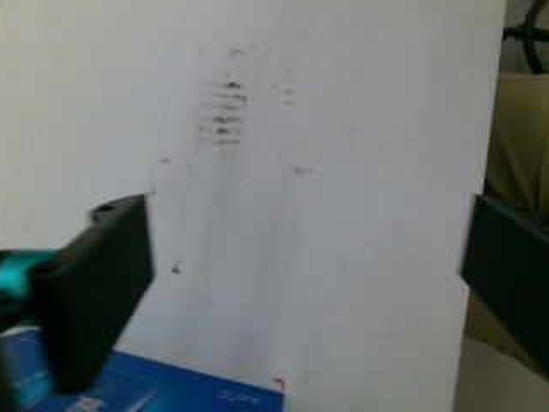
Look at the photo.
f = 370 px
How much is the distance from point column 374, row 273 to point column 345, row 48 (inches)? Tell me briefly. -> roughly 8.2 in
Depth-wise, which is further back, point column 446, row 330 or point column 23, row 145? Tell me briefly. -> Point column 23, row 145, by depth.
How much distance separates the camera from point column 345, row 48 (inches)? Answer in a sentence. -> The camera is 13.6 in from point column 345, row 48.
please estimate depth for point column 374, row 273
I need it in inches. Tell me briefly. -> Roughly 12.8 in from the viewpoint.
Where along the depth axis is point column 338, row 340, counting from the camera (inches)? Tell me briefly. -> Somewhere near 12.6 in.
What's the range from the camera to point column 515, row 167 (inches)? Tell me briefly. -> 18.3 in or so.
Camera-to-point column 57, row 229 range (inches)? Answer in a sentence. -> I'd say 14.0 in.
